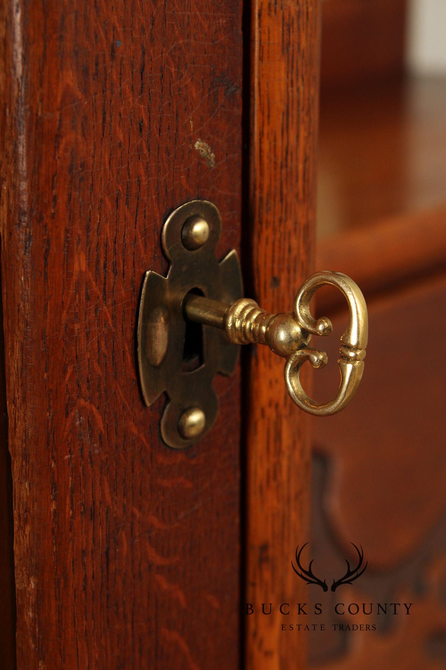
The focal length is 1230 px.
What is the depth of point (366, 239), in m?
0.45
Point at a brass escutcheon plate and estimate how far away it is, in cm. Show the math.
Position in the image: (173, 325)
Edges: (173, 447), (197, 200)
Apparent size = sqrt((197 - 173)^2 + (447 - 200)^2) = 248 px
Real size: about 5.9 cm
Distance = focal length * real size / apparent size = 1230 * 5.9 / 248 = 29.3 cm
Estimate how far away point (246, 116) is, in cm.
29.4
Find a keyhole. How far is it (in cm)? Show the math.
Position in the image: (193, 343)
Edges: (191, 372), (197, 288)
Apparent size = sqrt((197 - 191)^2 + (372 - 288)^2) = 84 px
Real size: about 2.0 cm
Distance = focal length * real size / apparent size = 1230 * 2.0 / 84 = 29.3 cm
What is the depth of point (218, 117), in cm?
28.7
